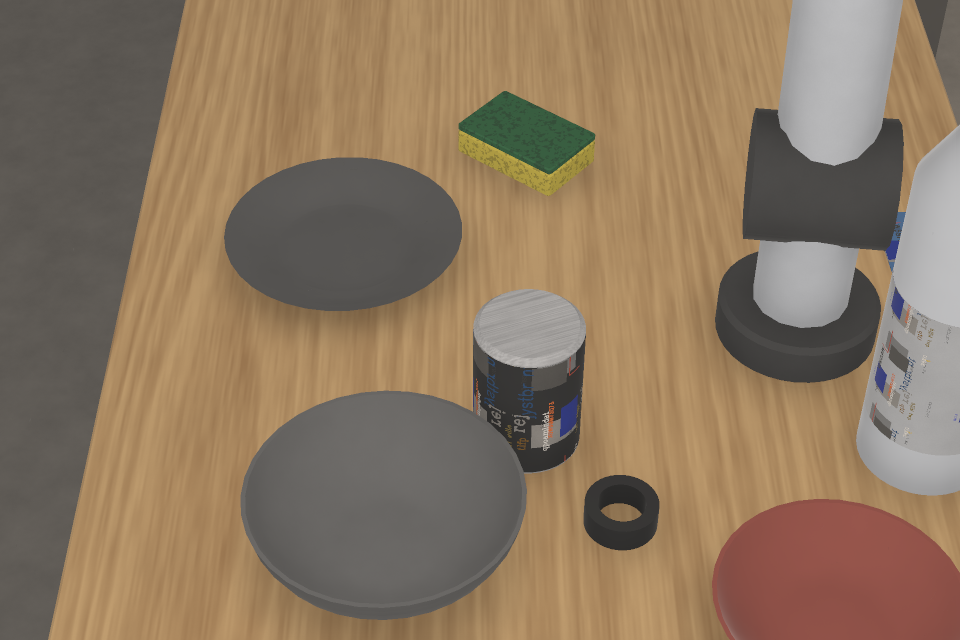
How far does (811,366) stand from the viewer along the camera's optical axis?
1235 millimetres

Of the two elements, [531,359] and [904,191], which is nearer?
[531,359]

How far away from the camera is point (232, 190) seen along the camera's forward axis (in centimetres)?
141.0

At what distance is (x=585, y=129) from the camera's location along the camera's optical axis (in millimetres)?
1423

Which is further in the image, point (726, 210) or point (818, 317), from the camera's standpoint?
point (726, 210)

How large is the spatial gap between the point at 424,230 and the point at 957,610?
1.677 ft

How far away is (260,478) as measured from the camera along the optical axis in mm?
1125

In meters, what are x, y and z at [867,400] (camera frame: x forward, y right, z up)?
(1.173, 0.262, -0.054)

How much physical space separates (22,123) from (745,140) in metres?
1.62

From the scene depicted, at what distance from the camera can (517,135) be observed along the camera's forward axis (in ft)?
4.65

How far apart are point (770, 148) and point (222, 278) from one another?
43.7cm

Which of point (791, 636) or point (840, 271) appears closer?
point (791, 636)

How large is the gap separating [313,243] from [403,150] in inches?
5.54

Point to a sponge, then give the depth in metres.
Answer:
[526,142], 1.410 metres

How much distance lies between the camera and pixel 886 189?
3.763 ft

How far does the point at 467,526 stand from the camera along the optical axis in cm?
114.1

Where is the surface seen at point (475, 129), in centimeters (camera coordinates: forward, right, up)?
(142.2, -0.4, 15.6)

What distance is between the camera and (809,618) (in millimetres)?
1093
